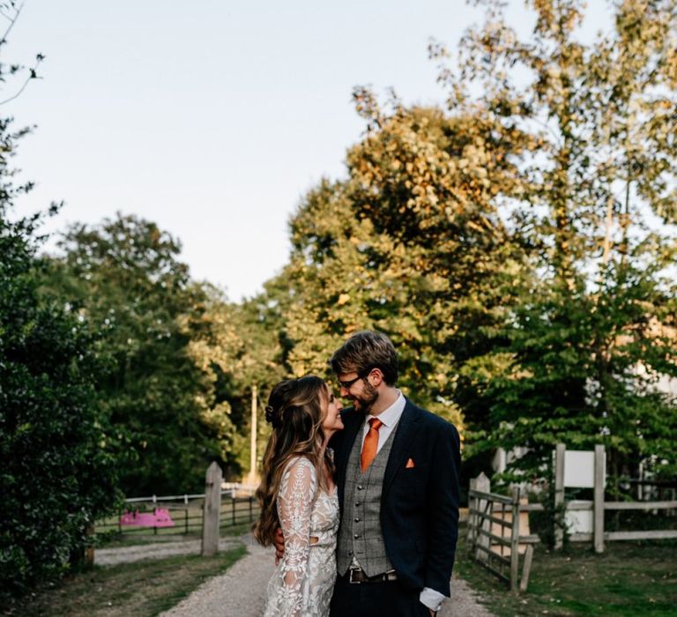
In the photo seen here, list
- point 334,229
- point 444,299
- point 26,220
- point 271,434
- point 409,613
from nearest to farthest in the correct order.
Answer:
point 409,613 < point 271,434 < point 26,220 < point 444,299 < point 334,229

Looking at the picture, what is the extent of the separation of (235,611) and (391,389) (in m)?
6.33

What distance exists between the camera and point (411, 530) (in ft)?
12.8

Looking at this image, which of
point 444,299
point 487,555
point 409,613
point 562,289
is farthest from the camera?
point 444,299

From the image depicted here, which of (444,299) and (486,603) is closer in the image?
(486,603)

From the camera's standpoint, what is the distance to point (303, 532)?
4.02m

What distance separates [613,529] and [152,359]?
25.1 m

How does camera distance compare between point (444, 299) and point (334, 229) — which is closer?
point (444, 299)

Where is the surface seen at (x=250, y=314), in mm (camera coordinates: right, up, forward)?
(-5731, -374, 51125)

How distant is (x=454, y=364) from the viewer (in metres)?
26.0

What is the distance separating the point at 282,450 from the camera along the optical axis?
4309mm

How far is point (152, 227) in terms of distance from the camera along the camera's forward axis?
135ft

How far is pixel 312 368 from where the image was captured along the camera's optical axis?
29938mm

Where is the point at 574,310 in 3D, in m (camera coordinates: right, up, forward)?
(4.75, -0.04, 15.77)

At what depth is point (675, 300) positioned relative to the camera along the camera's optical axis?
1507 centimetres

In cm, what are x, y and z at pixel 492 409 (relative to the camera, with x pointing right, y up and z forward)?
(331, -217, 1684)

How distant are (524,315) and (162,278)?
2753 centimetres

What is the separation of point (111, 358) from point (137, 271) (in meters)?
28.8

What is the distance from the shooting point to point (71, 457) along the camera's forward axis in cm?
1012

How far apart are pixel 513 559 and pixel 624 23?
13.4m

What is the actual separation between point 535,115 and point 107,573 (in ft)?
50.5

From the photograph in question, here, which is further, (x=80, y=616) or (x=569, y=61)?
(x=569, y=61)

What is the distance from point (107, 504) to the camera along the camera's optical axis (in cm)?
1155
